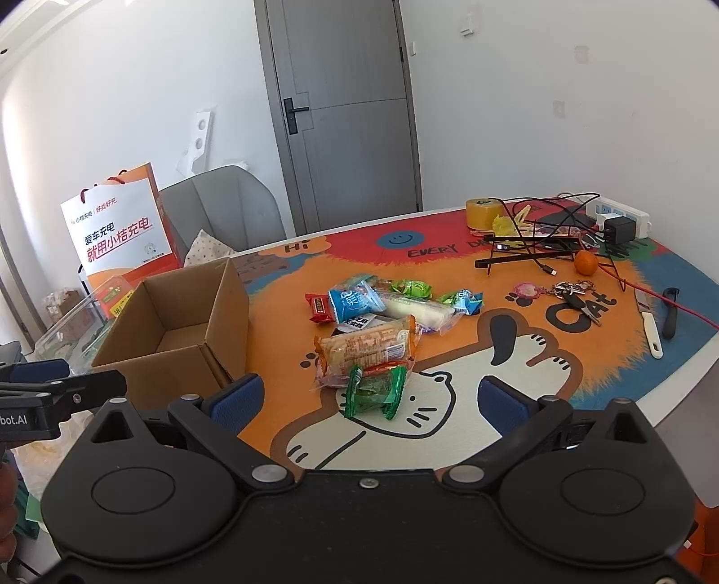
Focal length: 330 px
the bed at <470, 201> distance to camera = no bed visible
the point at <135, 301> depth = 39.5 cm
the point at <220, 255> z-depth = 104.7 cm
